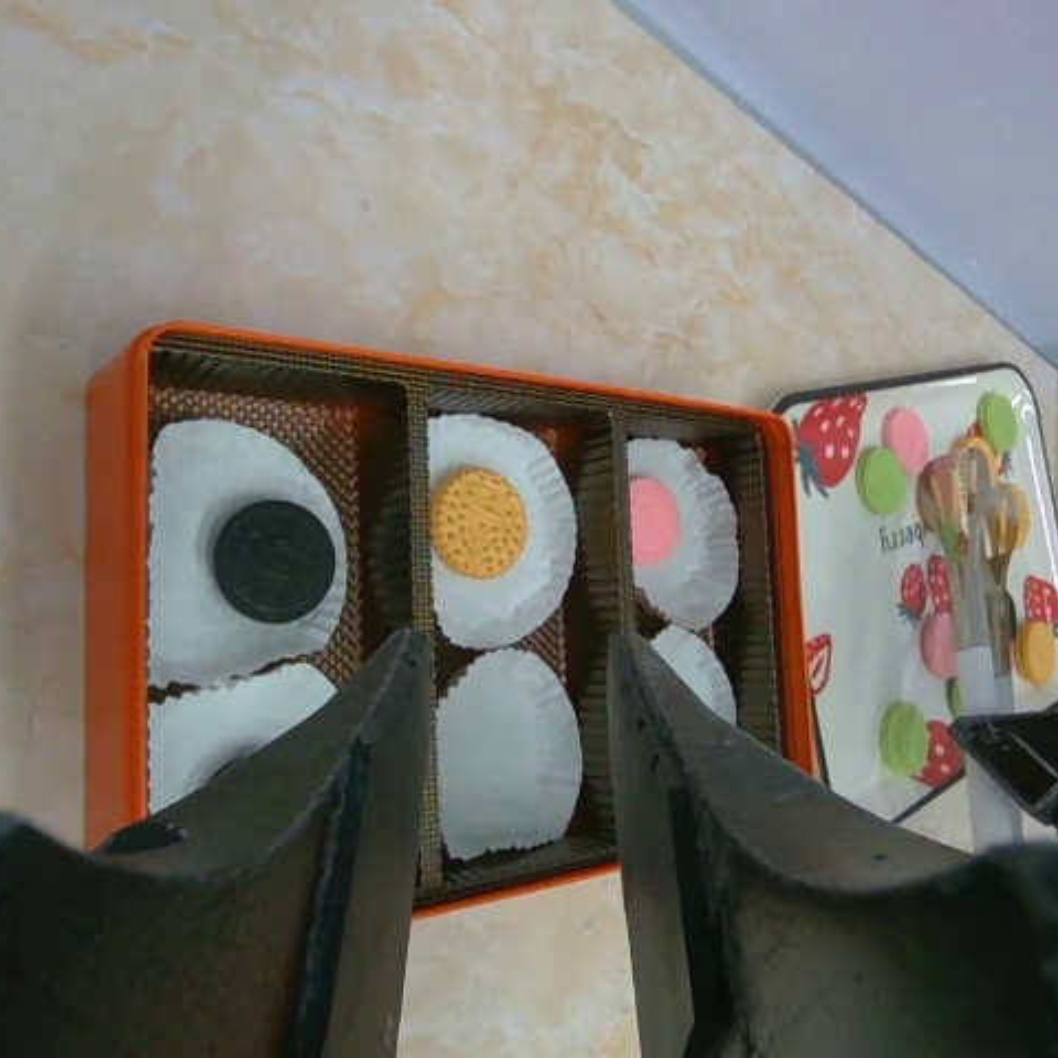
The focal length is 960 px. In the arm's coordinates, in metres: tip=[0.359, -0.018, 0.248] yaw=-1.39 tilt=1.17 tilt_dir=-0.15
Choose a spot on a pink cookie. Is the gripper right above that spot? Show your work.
Pink cookie: at (653, 501)
Where the gripper would land: (117, 685)
Gap right in the picture ~ 0.244 m
Gap up in the picture ~ 0.096 m
Picture right, in the arm's axes = (cos(yaw), sin(yaw)) = (cos(-1.39), sin(-1.39)) = (0.180, -0.984)
Picture up, in the arm's axes = (-sin(yaw), cos(yaw)) = (0.984, 0.180)
Move = gap right * picture right + gap up * picture up = 0.244 * (0.180, -0.984) + 0.096 * (0.984, 0.180) = (0.138, -0.223) m
New position = tip + move = (0.359, -0.018) + (0.138, -0.223) = (0.497, -0.241) m
Distance to move = sqrt(0.138**2 + (-0.223)**2) = 0.262 m
Lined up (within 0.02 m)? 0.262 >= 0.02, so no
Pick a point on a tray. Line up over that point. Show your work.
Tray: at (340, 402)
Where the gripper would land: (117, 685)
Gap right in the picture ~ 0.069 m
Gap up in the picture ~ 0.110 m
Picture right, in the arm's axes = (cos(yaw), sin(yaw)) = (cos(-1.39), sin(-1.39)) = (0.180, -0.984)
Picture up, in the arm's axes = (-sin(yaw), cos(yaw)) = (0.984, 0.180)
Move = gap right * picture right + gap up * picture up = 0.069 * (0.180, -0.984) + 0.110 * (0.984, 0.180) = (0.121, -0.048) m
New position = tip + move = (0.359, -0.018) + (0.121, -0.048) = (0.480, -0.066) m
Distance to move = sqrt(0.121**2 + (-0.048)**2) = 0.130 m
Already lined up (within 0.02 m)? 0.130 >= 0.02, so no
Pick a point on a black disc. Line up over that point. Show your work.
Black disc: at (276, 560)
Where the gripper would land: (117, 685)
Gap right in the picture ~ 0.049 m
Gap up in the picture ~ 0.047 m
Picture right, in the arm's axes = (cos(yaw), sin(yaw)) = (cos(-1.39), sin(-1.39)) = (0.180, -0.984)
Picture up, in the arm's axes = (-sin(yaw), cos(yaw)) = (0.984, 0.180)
Move = gap right * picture right + gap up * picture up = 0.049 * (0.180, -0.984) + 0.047 * (0.984, 0.180) = (0.055, -0.040) m
New position = tip + move = (0.359, -0.018) + (0.055, -0.040) = (0.414, -0.058) m
Distance to move = sqrt(0.055**2 + (-0.040)**2) = 0.068 m
Already lined up (within 0.02 m)? 0.068 >= 0.02, so no
